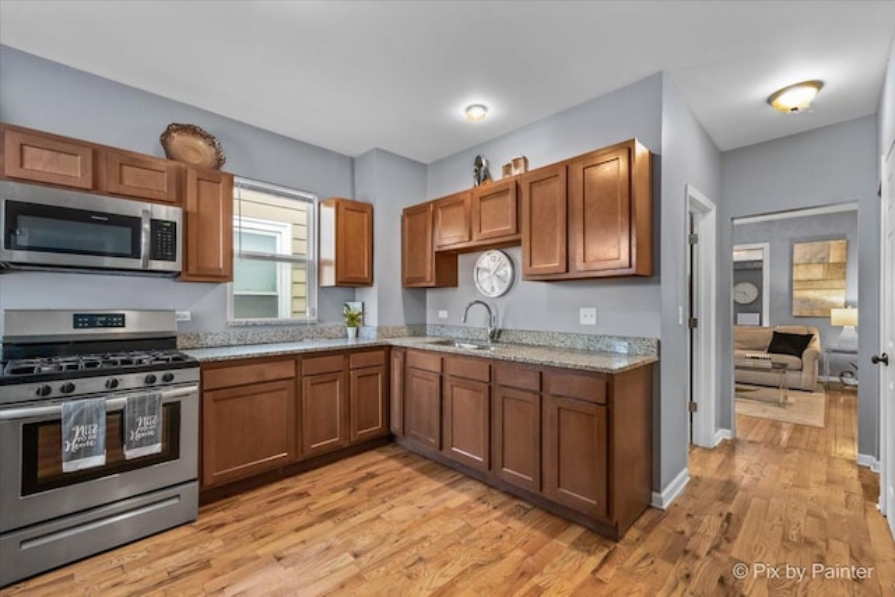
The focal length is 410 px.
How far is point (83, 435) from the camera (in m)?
1.996
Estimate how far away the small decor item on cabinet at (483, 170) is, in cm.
355.5
